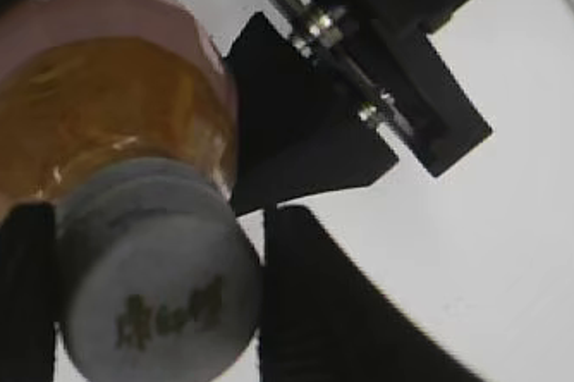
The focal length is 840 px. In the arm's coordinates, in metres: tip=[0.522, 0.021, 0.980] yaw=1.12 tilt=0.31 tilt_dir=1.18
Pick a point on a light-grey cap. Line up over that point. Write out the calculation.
Light-grey cap: at (157, 289)
Where the gripper would land: (162, 274)
Gap right in the picture: about -0.004 m
Gap up in the picture: about 0.005 m
Picture right, in the arm's axes = (cos(yaw), sin(yaw)) = (cos(1.12), sin(1.12)) = (0.436, 0.900)
Picture up, in the arm's axes = (-sin(yaw), cos(yaw)) = (-0.900, 0.436)
Move = gap right * picture right + gap up * picture up = -0.004 * (0.436, 0.900) + 0.005 * (-0.900, 0.436) = (-0.006, -0.001) m
Goal = tip + move = (0.522, 0.021) + (-0.006, -0.001) = (0.516, 0.020) m
Length of the move = sqrt((-0.006)^2 + (-0.001)^2) = 0.006 m
Lined up before the move (within 0.02 m)? 0.006 < 0.02, so yes
